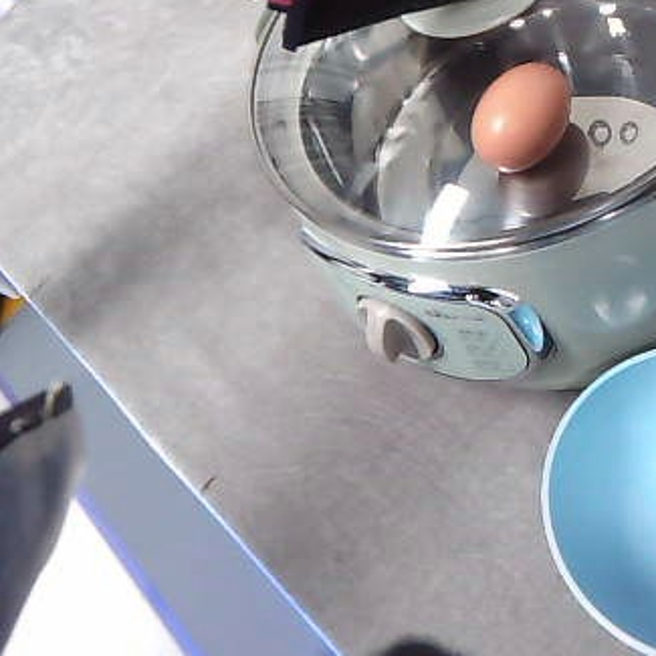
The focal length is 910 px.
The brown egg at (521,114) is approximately 4.2 centimeters in width.
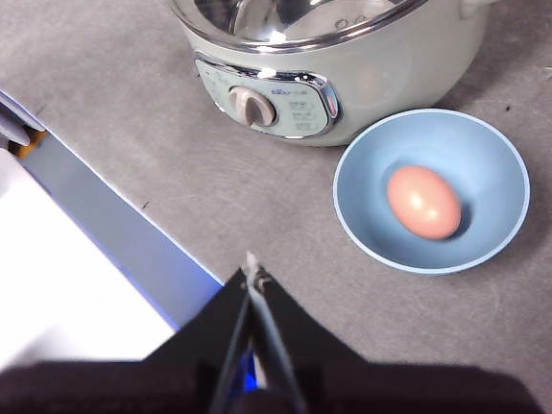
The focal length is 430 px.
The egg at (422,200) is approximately 5.9 centimeters in width.
